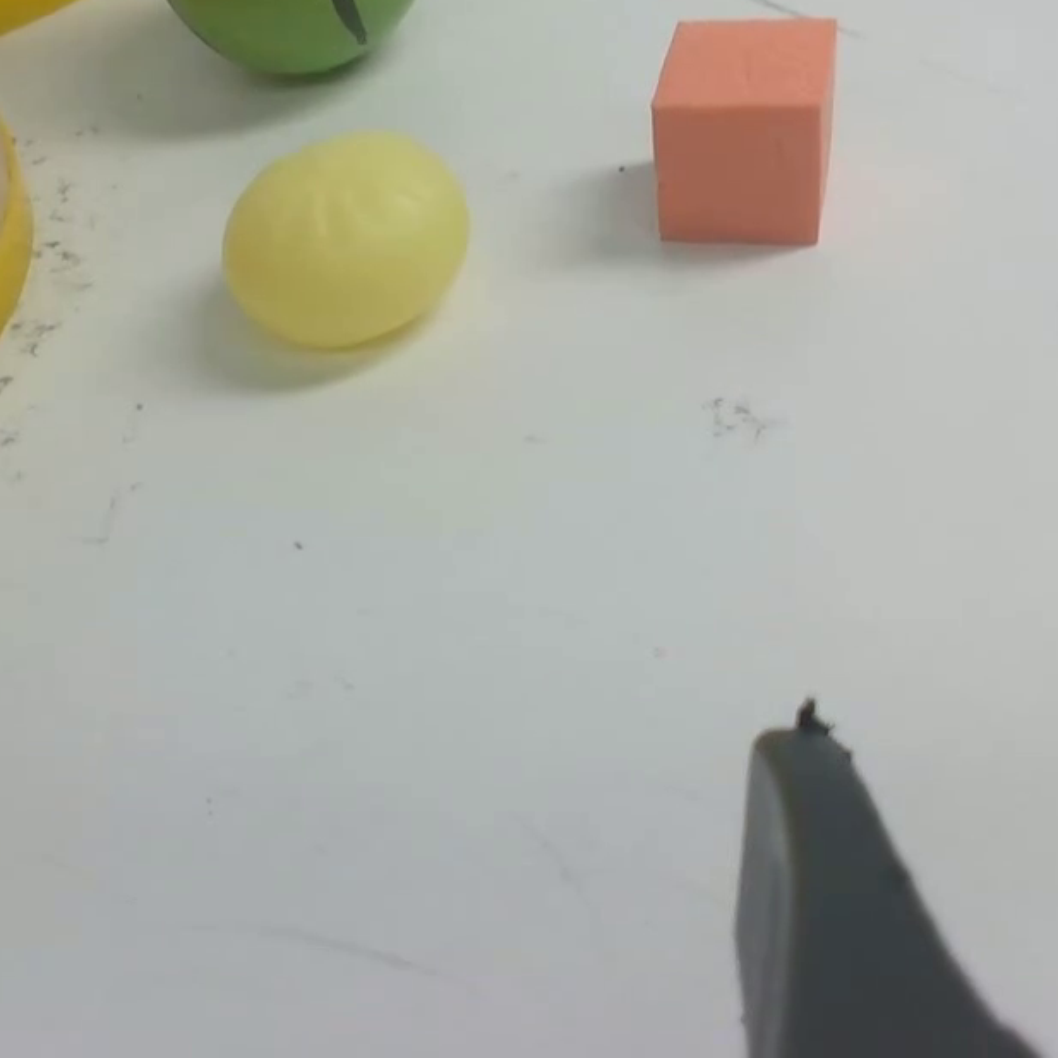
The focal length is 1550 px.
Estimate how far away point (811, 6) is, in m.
0.385
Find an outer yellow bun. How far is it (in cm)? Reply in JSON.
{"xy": [348, 220], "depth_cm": 31.0}
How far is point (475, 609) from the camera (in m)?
0.275
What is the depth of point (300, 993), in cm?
23.1
